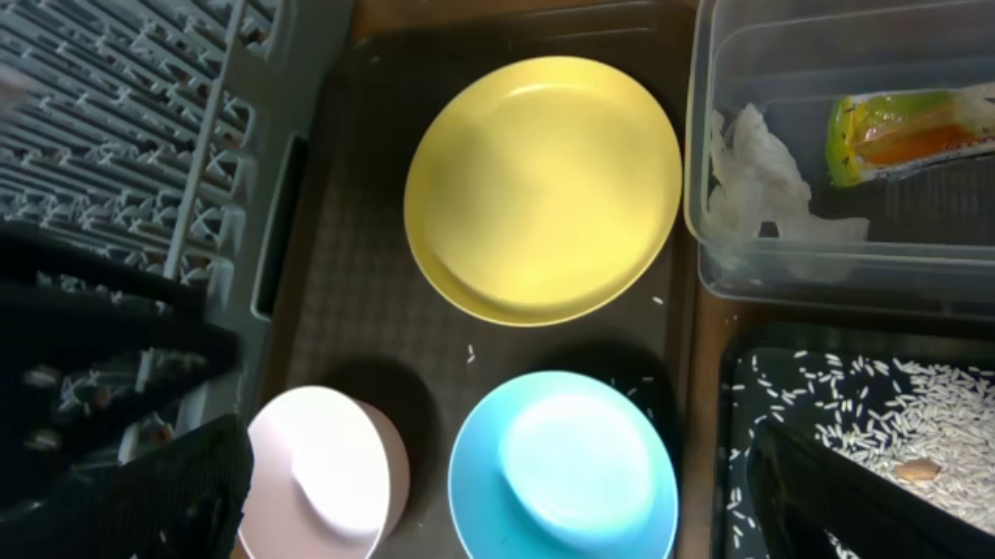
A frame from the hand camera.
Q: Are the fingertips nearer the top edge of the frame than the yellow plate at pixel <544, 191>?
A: No.
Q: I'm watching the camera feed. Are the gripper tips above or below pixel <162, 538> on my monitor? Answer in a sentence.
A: In the picture, the gripper tips are above pixel <162, 538>.
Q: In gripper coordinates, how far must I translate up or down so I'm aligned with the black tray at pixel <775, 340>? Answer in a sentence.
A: The TCP, moving up or down in the gripper's frame to center on the black tray at pixel <775, 340>, needs to go 7.6 centimeters down.
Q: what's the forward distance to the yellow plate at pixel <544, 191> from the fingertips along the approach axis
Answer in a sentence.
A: Moving straight along its axis, the tool tip reaches the level of the yellow plate after 26.5 centimeters.
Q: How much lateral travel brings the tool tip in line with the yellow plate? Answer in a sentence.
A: The left-right offset of the yellow plate with respect to the end effector is 3.3 centimeters to the right.
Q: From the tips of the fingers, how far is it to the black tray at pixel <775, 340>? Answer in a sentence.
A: The separation between the fingertips and the black tray at pixel <775, 340> measures 23.9 centimeters.
